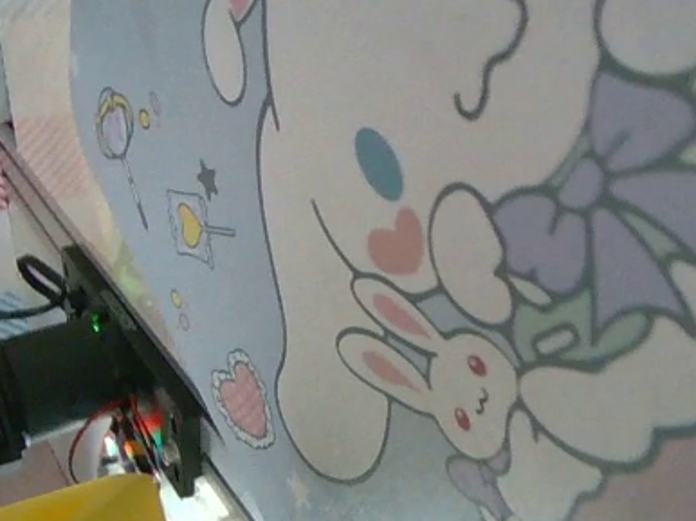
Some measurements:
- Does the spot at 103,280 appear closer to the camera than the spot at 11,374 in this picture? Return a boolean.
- False
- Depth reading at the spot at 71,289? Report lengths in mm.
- The camera sees the spot at 71,289 at a depth of 513 mm.
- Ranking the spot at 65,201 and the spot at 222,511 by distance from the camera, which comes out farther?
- Between the spot at 65,201 and the spot at 222,511, the more distant from the lens is the spot at 65,201.
